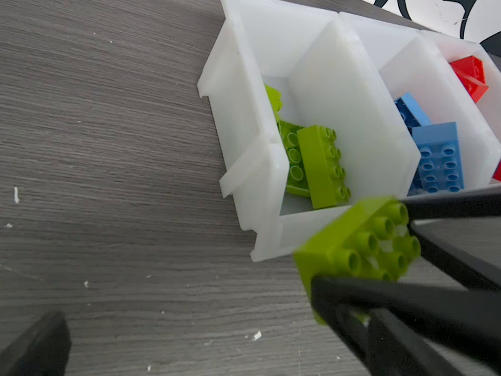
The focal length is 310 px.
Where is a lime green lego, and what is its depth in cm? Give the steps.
Location: (321, 155)
Edges: (305, 170), (339, 162)
Apparent size = √((339 − 305)² + (170 − 162)²) = 35 px
True size ≈ 2.9 cm
Distance = focal length × true size ÷ apparent size = 310 × 2.9 ÷ 35 = 25.7 cm
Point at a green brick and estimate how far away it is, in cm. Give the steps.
Location: (296, 182)
Edges: (289, 122), (298, 194)
Apparent size = √((298 − 289)² + (194 − 122)²) = 73 px
True size ≈ 6.6 cm
Distance = focal length × true size ÷ apparent size = 310 × 6.6 ÷ 73 = 28.0 cm
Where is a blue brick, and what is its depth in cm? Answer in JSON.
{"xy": [434, 138], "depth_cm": 25.8}
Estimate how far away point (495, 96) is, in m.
0.367
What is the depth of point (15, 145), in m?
0.206
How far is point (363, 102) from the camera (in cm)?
24.7
